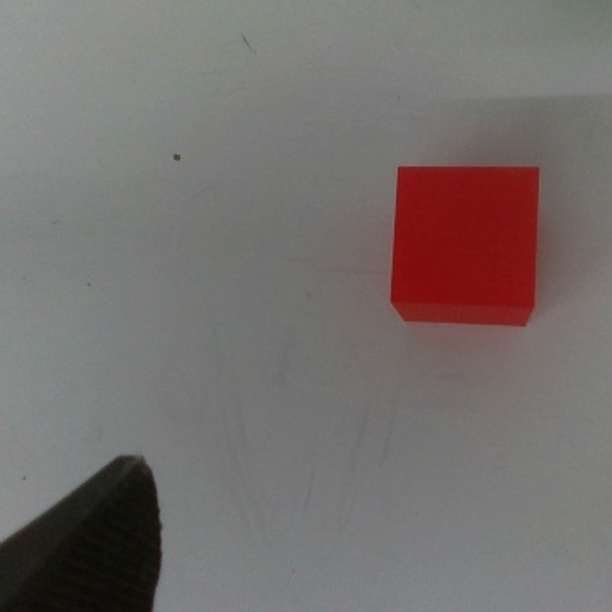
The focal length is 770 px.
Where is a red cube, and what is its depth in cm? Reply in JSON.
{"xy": [464, 206], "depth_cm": 26.2}
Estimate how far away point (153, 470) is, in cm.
31.8
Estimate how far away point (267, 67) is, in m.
0.340
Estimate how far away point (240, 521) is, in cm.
30.8
